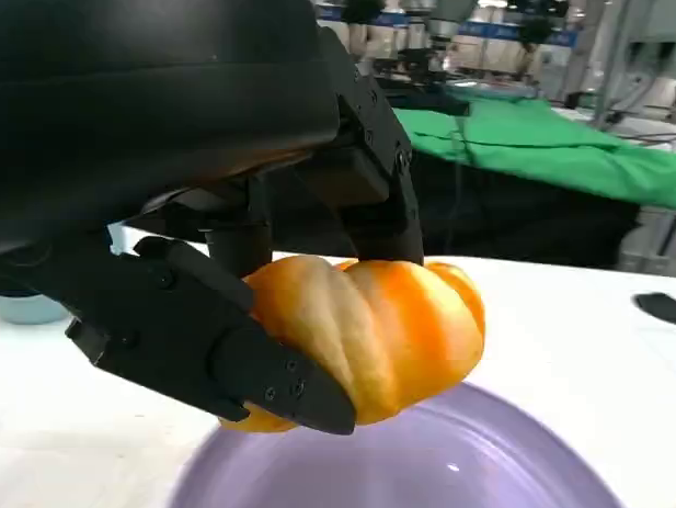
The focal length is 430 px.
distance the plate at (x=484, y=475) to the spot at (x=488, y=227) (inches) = 18.6
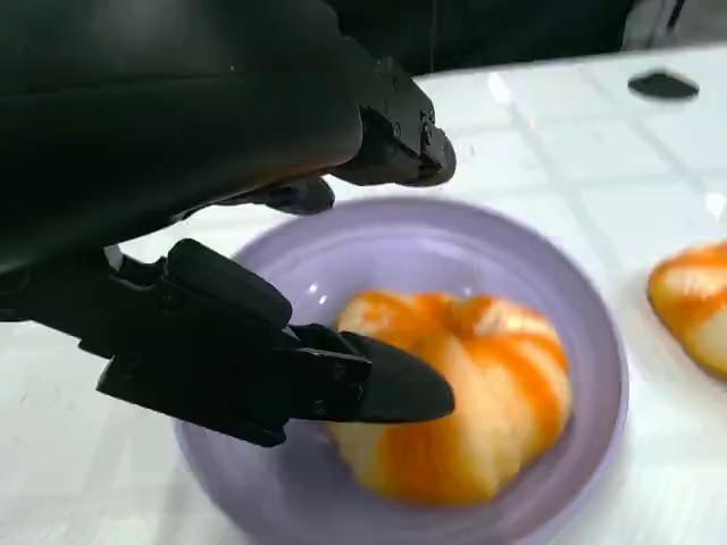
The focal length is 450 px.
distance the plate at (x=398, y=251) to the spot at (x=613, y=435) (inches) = 5.6
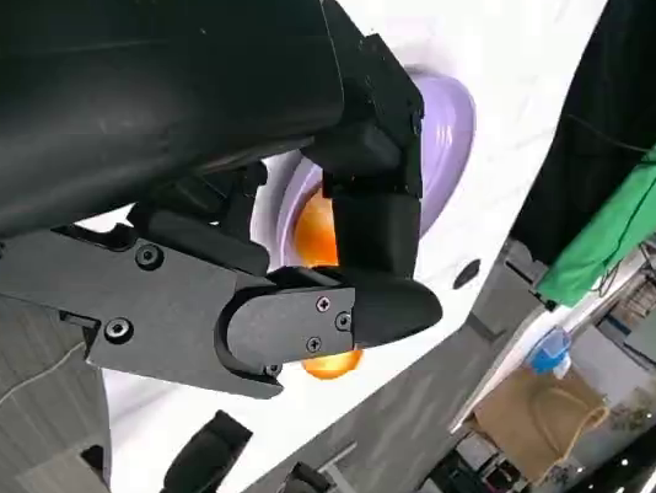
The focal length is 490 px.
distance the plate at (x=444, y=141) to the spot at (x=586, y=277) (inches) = 22.9
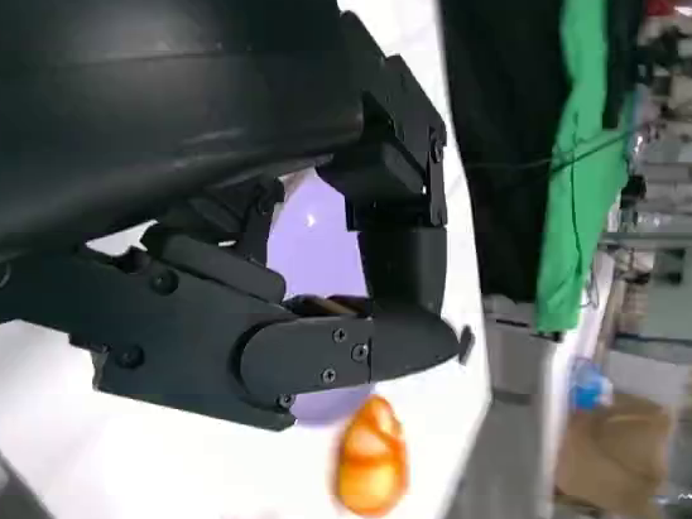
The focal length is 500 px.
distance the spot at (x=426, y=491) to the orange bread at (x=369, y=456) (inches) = 9.8
